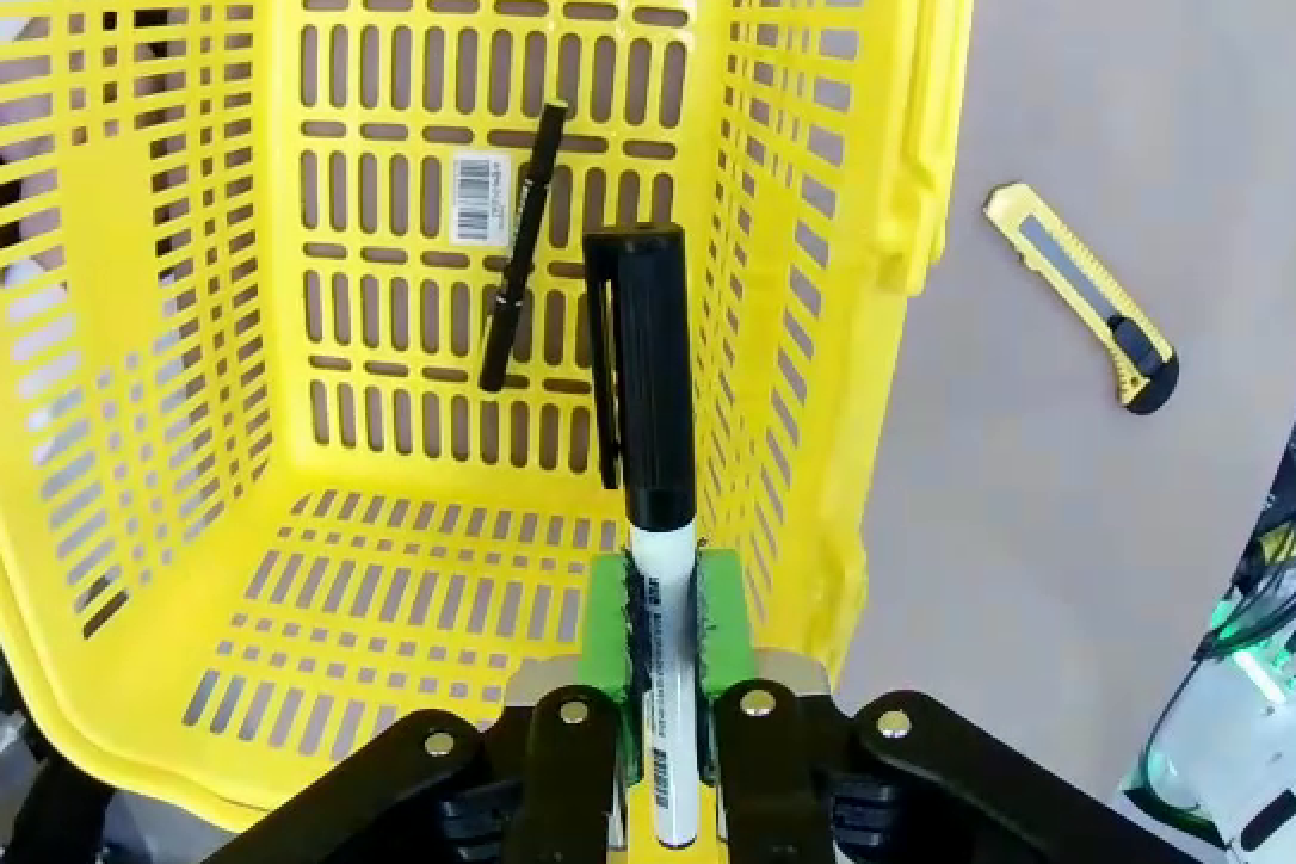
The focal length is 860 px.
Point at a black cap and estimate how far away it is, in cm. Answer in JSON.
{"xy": [657, 478], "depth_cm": 13.4}
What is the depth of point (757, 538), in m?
0.247
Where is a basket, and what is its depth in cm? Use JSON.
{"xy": [118, 239], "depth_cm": 25.5}
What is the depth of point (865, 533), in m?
0.411
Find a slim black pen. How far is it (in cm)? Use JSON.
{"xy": [521, 249], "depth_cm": 34.7}
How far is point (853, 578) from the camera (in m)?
0.190
